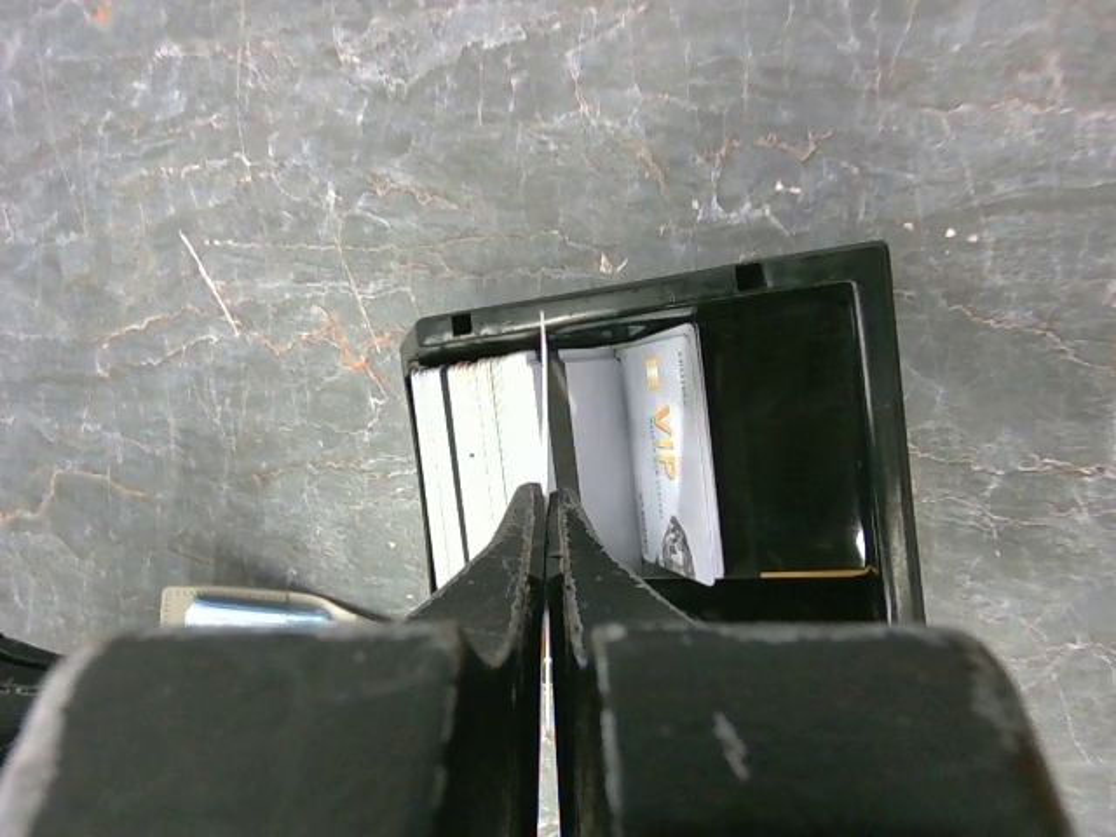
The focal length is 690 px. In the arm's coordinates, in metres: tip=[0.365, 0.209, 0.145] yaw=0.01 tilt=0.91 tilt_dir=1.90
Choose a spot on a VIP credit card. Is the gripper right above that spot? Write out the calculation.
VIP credit card: at (665, 384)
Spot straight below the gripper: (659, 457)
Offset right in the image ≈ 0.003 m
Offset up in the image ≈ 0.027 m
Image right, in the arm's axes = (cos(yaw), sin(yaw)) = (cos(0.01), sin(0.01)) = (1.000, 0.010)
Image up, in the arm's axes = (-sin(yaw), cos(yaw)) = (-0.010, 1.000)
Move = offset right · image right + offset up · image up = 0.003 · (1.000, 0.010) + 0.027 · (-0.010, 1.000) = (0.003, 0.027) m
Goal = tip + move = (0.365, 0.209) + (0.003, 0.027) = (0.368, 0.236) m
Length of the move = √(0.003² + 0.027²) = 0.027 m
Lined up (within 0.02 m)? 0.027 ≥ 0.02, so no
